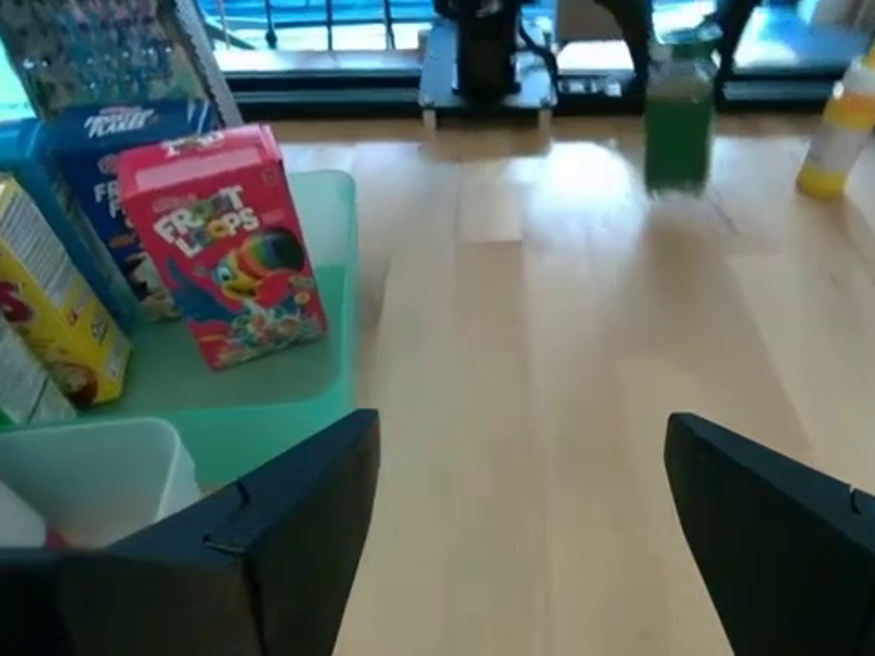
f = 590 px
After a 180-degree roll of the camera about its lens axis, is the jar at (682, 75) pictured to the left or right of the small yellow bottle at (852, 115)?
right
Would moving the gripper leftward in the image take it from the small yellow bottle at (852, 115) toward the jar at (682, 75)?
yes
